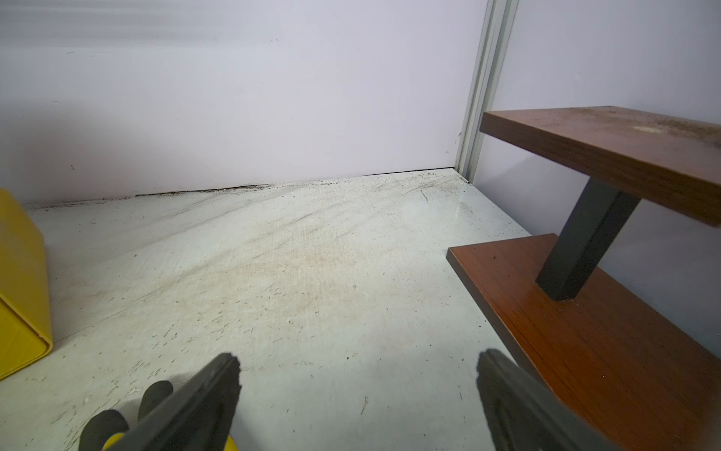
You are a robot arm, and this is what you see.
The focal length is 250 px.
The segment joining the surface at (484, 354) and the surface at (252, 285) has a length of 24.5 cm.
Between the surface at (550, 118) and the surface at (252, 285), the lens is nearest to the surface at (550, 118).
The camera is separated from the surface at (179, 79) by 35.5 cm.
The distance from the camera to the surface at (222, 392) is 8.5 cm.
